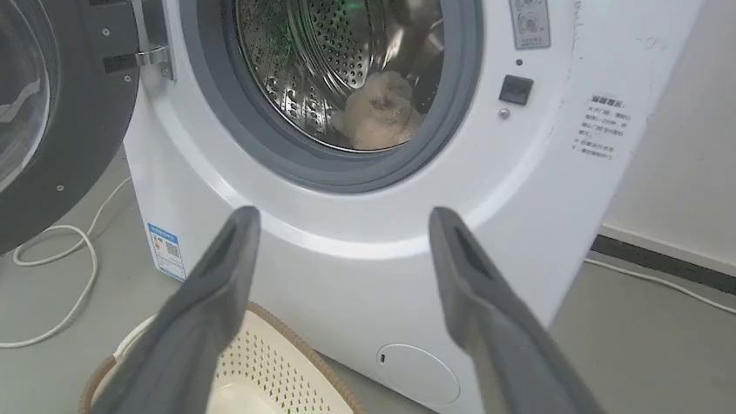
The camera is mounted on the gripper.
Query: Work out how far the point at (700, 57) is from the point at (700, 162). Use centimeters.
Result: 18.9 centimetres.
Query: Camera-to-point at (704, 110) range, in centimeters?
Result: 75.7 centimetres.
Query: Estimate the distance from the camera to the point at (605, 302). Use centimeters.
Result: 85.7 centimetres.
